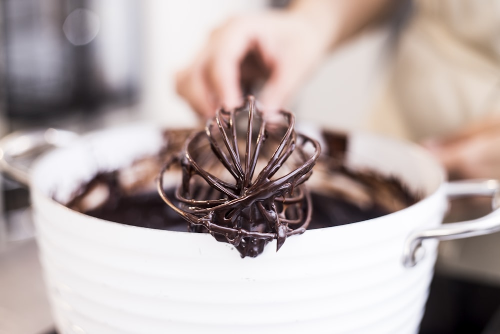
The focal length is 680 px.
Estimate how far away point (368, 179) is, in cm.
42.2
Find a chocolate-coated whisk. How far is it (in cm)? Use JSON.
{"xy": [242, 182], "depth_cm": 28.5}
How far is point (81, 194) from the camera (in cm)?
39.3
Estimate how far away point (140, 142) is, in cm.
42.2
